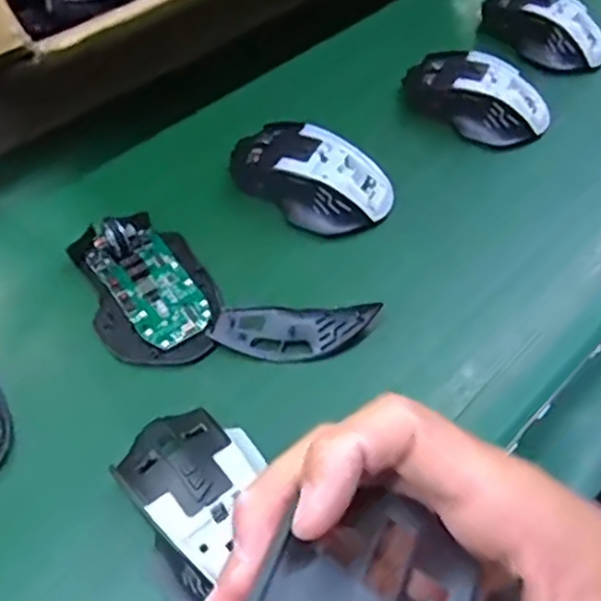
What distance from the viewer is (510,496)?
0.184 meters

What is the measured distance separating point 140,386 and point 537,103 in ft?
1.207

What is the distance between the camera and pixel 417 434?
186mm

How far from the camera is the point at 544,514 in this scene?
184 millimetres

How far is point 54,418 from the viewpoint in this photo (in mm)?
394

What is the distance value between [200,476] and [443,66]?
36.8 cm

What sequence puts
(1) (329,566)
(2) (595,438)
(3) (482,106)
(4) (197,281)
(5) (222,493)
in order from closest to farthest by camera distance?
(1) (329,566)
(5) (222,493)
(2) (595,438)
(4) (197,281)
(3) (482,106)

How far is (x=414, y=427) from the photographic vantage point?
18.6 cm

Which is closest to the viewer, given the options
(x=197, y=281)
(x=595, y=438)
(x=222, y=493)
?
(x=222, y=493)

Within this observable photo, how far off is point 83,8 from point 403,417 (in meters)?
0.434

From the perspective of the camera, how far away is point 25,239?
0.480 m

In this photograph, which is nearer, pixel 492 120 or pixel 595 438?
pixel 595 438

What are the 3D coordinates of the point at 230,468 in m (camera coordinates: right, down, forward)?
(-0.034, 0.083, 0.337)

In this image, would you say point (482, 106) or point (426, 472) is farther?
point (482, 106)

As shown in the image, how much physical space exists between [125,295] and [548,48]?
409 mm

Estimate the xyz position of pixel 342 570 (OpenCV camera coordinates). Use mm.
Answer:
(11, 71, 178)

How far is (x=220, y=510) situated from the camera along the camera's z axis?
1.065 feet

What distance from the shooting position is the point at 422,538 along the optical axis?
0.622 feet

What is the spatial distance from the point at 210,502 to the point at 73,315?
0.537 ft

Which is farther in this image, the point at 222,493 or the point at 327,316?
the point at 327,316

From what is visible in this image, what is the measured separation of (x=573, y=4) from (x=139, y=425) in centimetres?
49.4

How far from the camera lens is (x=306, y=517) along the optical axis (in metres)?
0.173

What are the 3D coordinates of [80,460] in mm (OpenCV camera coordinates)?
(-121, 88, 383)
